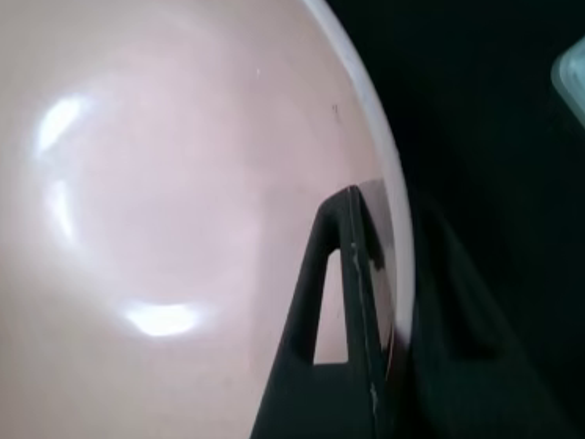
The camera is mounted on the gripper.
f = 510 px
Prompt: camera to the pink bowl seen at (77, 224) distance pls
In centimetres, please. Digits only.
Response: 16.5

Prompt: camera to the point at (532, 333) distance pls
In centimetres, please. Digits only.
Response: 15.2

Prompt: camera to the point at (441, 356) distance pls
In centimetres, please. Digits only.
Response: 7.7

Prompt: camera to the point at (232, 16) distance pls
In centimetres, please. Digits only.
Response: 12.7

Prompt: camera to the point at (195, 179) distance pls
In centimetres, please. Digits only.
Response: 15.5

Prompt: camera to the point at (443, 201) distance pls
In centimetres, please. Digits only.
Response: 14.8

